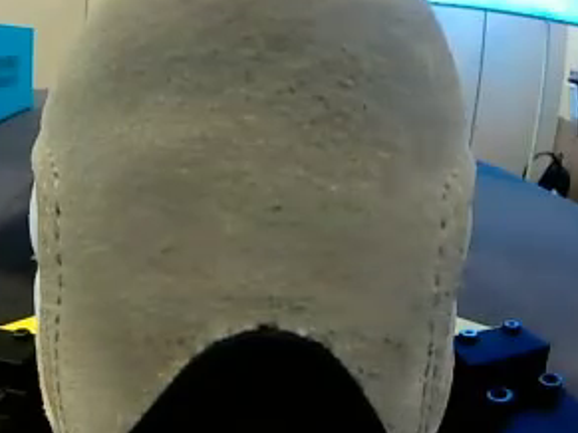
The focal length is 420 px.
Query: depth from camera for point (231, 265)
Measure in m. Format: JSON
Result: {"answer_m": 0.049}
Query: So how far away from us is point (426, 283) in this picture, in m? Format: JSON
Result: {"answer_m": 0.056}
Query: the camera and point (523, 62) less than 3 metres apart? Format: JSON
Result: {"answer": true}
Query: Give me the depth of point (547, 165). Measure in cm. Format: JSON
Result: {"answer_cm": 240.8}
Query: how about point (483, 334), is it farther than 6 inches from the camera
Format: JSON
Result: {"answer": false}
